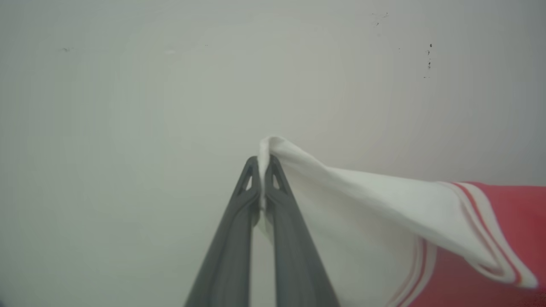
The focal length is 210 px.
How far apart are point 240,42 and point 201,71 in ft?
0.238

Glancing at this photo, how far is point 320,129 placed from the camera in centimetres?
34.4

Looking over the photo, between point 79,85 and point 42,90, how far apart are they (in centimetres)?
5.3

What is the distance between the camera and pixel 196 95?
1.031 feet

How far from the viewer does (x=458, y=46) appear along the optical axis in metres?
0.331

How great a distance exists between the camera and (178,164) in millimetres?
323

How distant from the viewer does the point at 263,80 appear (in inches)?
12.71

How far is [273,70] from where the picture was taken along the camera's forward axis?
322mm

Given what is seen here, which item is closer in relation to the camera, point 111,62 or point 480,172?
point 111,62

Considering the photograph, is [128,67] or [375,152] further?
[375,152]

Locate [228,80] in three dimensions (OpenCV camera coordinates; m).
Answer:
(-0.064, -0.101, 0.317)

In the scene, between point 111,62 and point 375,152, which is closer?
point 111,62

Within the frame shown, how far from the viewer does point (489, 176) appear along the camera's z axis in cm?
34.9

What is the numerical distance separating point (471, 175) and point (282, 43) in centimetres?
39.0

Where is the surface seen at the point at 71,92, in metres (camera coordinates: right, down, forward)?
(-0.284, -0.078, 0.287)

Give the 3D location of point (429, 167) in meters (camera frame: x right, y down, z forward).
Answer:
(0.268, 0.035, 0.347)

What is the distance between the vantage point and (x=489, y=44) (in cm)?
33.2

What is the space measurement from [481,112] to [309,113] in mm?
307

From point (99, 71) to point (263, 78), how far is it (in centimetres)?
23.5

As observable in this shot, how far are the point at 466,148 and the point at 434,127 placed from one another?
0.223 ft

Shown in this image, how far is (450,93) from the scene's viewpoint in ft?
1.129
